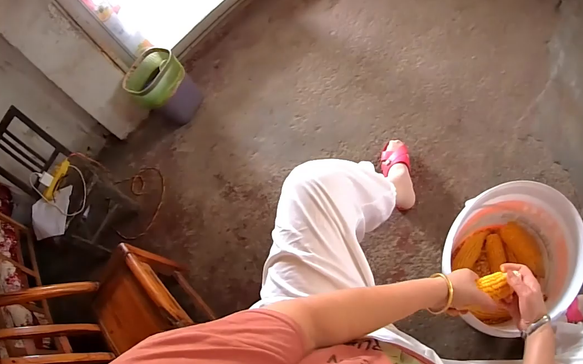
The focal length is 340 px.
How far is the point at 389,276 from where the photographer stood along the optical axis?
0.949m

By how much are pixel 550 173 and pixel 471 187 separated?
299 millimetres

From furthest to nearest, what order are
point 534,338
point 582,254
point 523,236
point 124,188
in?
point 124,188
point 523,236
point 582,254
point 534,338

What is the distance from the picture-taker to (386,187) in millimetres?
815

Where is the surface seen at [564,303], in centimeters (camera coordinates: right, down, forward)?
(51.9, 25.8, 47.0)

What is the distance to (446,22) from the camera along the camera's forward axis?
1.227 metres

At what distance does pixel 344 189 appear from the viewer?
0.666 meters

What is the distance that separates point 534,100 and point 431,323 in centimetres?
83.3

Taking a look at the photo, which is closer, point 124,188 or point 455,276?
point 455,276

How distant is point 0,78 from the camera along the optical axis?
955mm

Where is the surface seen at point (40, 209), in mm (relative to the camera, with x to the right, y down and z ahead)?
(-1058, 160, 1163)

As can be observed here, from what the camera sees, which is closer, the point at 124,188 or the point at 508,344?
the point at 508,344

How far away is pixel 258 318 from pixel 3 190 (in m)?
1.680

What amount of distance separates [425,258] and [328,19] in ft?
3.787

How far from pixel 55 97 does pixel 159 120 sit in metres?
0.545

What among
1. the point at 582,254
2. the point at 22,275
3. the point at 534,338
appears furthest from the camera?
the point at 22,275

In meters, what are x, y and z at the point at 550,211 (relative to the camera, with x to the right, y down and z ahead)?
(0.550, 0.084, 0.573)

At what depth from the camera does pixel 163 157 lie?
5.005 feet

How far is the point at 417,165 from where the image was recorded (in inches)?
41.83

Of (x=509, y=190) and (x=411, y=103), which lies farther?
(x=411, y=103)

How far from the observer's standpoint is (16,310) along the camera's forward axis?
844 mm

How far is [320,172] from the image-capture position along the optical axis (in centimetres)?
65.2

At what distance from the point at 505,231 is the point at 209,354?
811mm
